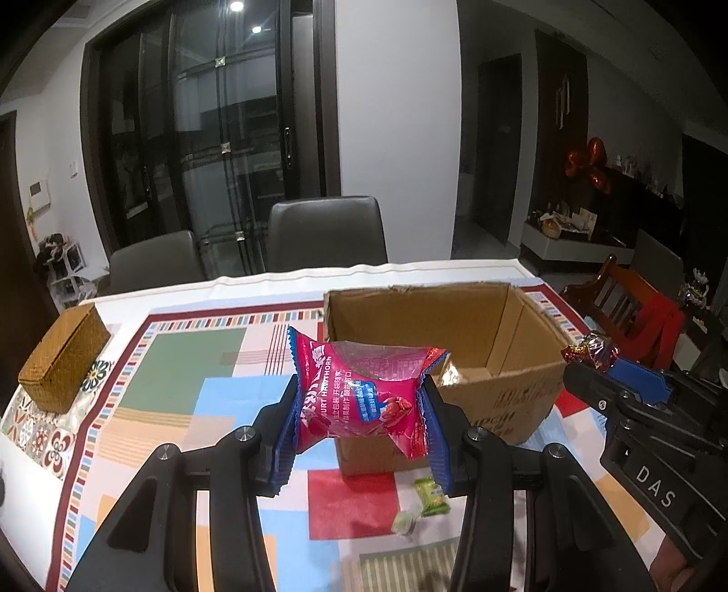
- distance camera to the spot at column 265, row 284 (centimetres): 62.4
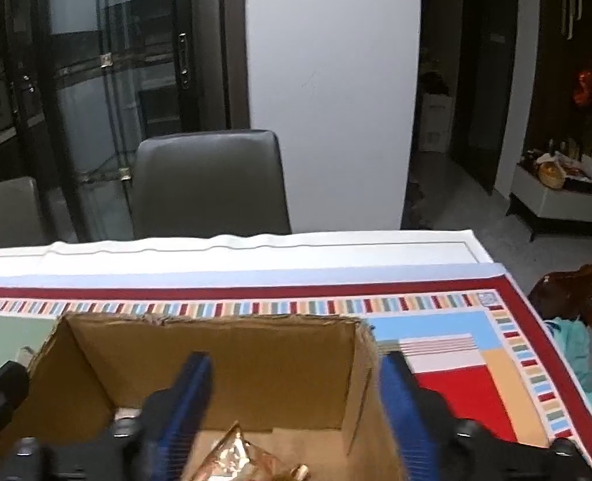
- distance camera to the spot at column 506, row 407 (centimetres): 30.5
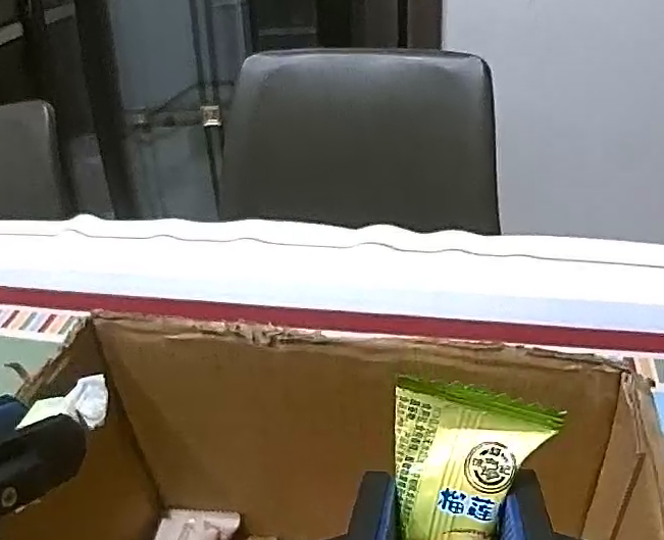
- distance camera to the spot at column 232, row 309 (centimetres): 52.4
